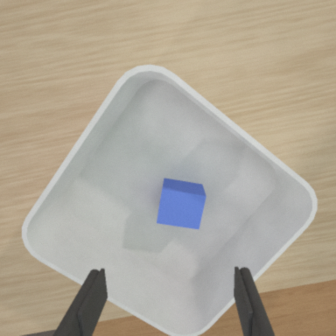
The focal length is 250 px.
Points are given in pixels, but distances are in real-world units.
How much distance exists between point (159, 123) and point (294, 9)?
18.5 cm

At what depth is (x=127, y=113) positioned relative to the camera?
280 millimetres

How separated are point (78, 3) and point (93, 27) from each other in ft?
0.084

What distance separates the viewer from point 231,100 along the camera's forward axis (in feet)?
0.904

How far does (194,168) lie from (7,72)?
22.8 cm

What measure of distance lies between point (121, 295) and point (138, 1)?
11.81 inches

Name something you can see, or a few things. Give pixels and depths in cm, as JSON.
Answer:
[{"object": "bin", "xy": [128, 195], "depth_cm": 30.6}, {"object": "block", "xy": [181, 204], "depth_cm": 26.5}]

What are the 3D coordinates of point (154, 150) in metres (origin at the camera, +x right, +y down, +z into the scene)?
(-0.015, -0.021, 0.290)

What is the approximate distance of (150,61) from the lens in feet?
0.880

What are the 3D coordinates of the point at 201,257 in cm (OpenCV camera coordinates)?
(4.5, 11.9, 32.6)

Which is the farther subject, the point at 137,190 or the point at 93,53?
the point at 137,190

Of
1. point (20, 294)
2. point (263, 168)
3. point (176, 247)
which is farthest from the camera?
point (20, 294)

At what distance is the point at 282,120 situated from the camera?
279mm

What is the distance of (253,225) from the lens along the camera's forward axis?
0.951 feet

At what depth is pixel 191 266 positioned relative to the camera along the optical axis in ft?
1.083

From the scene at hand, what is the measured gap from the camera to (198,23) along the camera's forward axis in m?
0.257

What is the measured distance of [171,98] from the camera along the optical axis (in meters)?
0.275
